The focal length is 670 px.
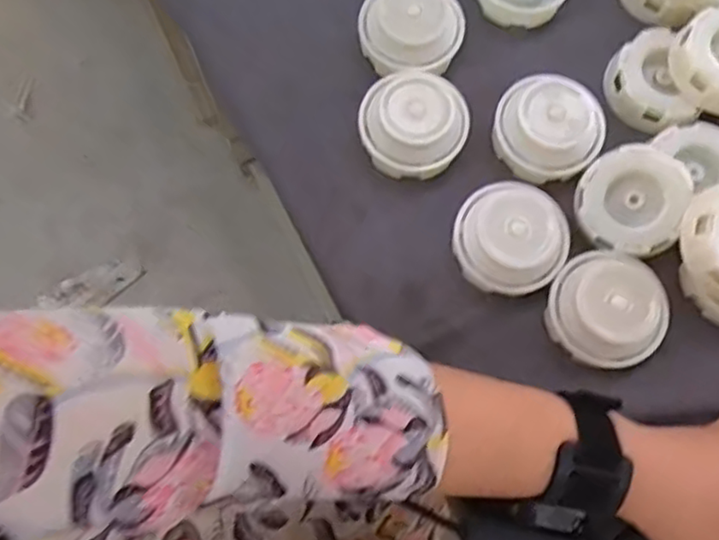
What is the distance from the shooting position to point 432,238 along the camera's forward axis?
1.350 ft

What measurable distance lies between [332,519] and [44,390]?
0.339m

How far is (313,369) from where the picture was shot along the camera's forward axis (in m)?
0.280

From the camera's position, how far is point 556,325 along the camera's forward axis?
1.276 ft

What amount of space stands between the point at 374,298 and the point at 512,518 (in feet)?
0.479

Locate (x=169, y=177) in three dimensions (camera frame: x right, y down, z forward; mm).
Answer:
(-544, -266, 1929)

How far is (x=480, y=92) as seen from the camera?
451mm

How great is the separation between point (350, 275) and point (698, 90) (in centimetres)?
24.5

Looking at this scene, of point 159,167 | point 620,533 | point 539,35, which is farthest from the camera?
point 159,167

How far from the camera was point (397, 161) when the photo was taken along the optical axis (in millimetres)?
422

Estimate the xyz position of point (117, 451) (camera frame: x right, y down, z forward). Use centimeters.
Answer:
(-8.1, 6.1, 22.5)

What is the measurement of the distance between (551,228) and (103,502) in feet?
0.892

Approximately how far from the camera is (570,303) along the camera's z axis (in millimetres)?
380

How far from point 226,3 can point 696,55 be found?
12.77 inches

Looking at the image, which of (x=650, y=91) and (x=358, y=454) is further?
(x=650, y=91)

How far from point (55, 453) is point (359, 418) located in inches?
4.68

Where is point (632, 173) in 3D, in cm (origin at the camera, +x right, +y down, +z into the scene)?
(16.1, -5.7, 39.5)

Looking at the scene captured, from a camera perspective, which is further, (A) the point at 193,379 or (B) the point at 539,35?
(B) the point at 539,35

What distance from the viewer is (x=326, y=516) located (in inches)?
19.74

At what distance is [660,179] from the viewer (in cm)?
39.0

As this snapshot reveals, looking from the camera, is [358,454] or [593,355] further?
[593,355]

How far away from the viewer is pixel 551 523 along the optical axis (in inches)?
13.34

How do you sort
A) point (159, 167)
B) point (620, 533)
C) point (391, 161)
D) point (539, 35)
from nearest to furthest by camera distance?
point (620, 533) → point (391, 161) → point (539, 35) → point (159, 167)
